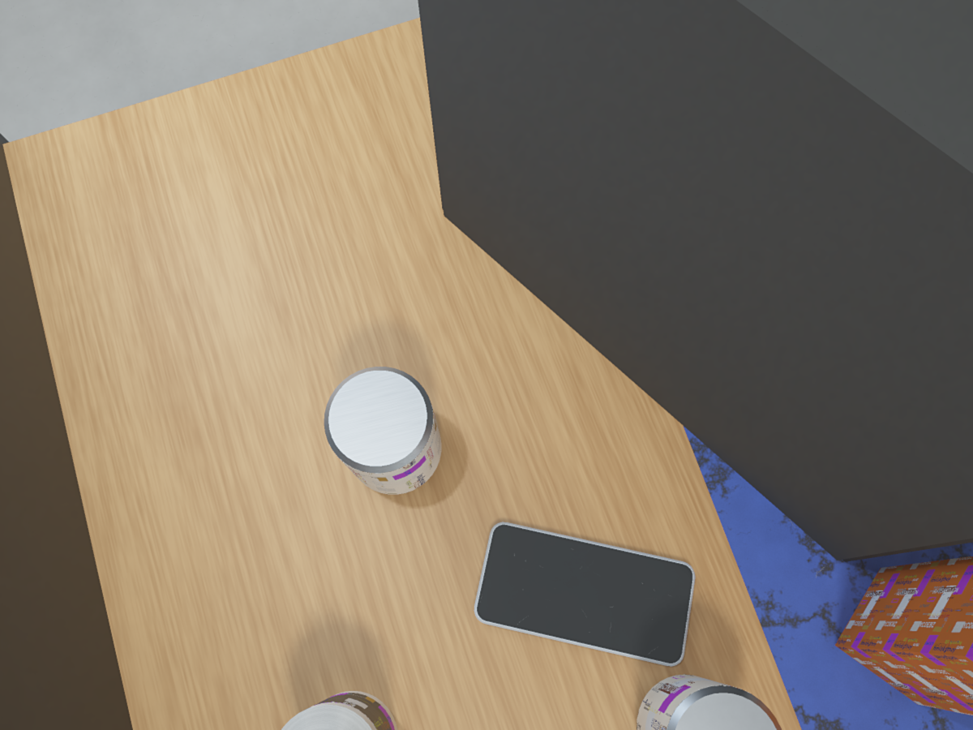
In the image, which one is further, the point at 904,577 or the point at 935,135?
the point at 904,577

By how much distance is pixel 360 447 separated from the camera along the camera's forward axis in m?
0.560

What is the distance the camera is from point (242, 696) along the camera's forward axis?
61.9cm

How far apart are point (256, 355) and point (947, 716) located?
0.592 metres

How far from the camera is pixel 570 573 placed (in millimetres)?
635

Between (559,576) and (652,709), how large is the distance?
0.371 feet

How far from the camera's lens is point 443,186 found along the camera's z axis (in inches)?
26.59

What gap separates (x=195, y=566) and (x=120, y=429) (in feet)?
0.421

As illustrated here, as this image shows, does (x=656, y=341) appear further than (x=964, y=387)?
Yes

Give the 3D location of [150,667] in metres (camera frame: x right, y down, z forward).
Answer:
(-0.249, 0.225, 0.625)

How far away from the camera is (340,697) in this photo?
565 millimetres

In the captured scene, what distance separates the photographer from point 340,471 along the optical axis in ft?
2.186

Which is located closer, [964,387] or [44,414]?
[964,387]

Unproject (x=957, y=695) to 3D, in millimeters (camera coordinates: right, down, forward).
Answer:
(295, 207, 528)

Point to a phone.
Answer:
[585,594]

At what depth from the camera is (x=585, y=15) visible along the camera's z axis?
0.371 m

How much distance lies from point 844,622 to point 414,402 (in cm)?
36.4

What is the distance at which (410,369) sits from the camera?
0.690 metres
